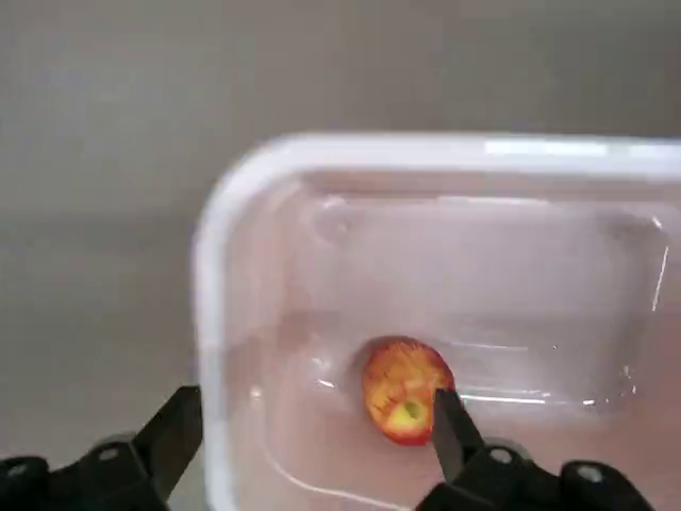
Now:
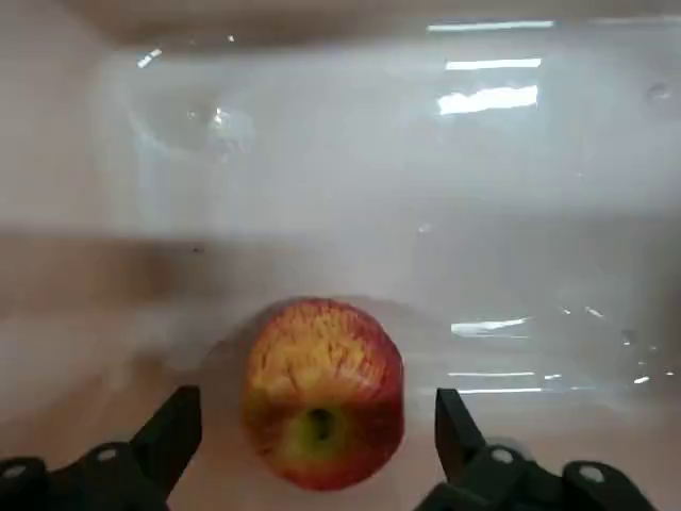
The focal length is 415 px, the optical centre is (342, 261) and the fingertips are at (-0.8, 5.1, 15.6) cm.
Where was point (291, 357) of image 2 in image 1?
[402, 374]
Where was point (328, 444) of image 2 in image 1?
[416, 421]
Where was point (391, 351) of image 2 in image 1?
[447, 371]
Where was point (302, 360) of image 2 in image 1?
[407, 376]
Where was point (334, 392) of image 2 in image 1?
[420, 393]
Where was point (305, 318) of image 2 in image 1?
[405, 352]
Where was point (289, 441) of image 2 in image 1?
[395, 418]
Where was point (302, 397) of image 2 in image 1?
[407, 396]
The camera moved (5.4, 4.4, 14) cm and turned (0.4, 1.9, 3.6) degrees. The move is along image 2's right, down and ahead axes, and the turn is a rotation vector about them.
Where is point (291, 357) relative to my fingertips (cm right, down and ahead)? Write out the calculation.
Same point in image 1: (402, 374)
Lens distortion: small
Corrected for the turn = (402, 374) rotated by (-0.4, -1.9, -3.6) degrees = (395, 373)
Disparity in x = 395 - 291 = 104 px
Pixels from centre = 395 - 342 = 53 px
Depth = (focal length · move right - pixels from centre · move ahead) / disparity = (415 · 5.4 - 53 · 14) / 104 = (2241 - 742) / 104 = 1499 / 104 = 14.4 cm
Right of the camera = (x - centre x) · depth / focal length = (291 - 342) · 14.4 / 415 = -1.8 cm
Down from the camera = (y - centre y) · depth / focal length = (357 - 261) · 14.4 / 415 = 3.3 cm
Offset = (right, down, depth) - fingertips = (-1.8, 3.3, 14.4) - (-0.8, 5.1, 15.6) = (-1.0, -1.8, -1.2) cm
Between the fingers? no
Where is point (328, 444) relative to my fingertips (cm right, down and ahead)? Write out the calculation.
Same point in image 1: (416, 421)
Lens distortion: small
Corrected for the turn = (416, 421) rotated by (-0.4, -1.9, -3.6) degrees = (412, 419)
Disparity in x = 412 - 328 = 84 px
Pixels from centre = 412 - 342 = 70 px
Depth = (focal length · move right - pixels from centre · move ahead) / disparity = (415 · 5.4 - 70 · 14) / 84 = (2241 - 980) / 84 = 1261 / 84 = 15.0 cm
Right of the camera = (x - centre x) · depth / focal length = (328 - 342) · 15.0 / 415 = -0.5 cm
Down from the camera = (y - centre y) · depth / focal length = (444 - 261) · 15.0 / 415 = 6.6 cm
Offset = (right, down, depth) - fingertips = (-0.5, 6.6, 15.0) - (-0.8, 5.1, 15.6) = (0.3, 1.5, -0.6) cm
Between the fingers? maybe
